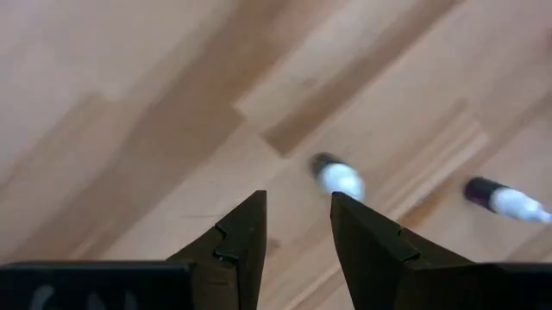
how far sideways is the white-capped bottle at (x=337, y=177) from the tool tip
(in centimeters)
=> right by 2.0
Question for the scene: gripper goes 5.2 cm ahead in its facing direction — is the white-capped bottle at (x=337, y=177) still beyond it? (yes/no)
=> no
